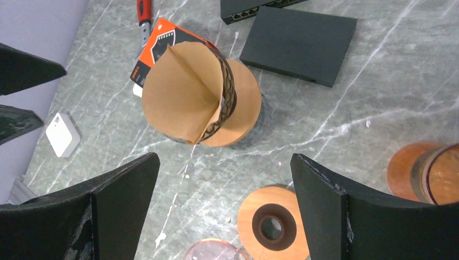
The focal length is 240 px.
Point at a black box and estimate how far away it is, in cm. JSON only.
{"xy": [299, 40], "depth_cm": 36.5}
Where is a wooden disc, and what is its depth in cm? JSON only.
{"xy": [238, 125], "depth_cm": 29.9}
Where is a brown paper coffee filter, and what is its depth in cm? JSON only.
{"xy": [182, 96], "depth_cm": 28.3}
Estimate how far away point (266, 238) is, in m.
0.352
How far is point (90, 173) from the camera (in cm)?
55.9
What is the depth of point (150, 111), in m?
0.260
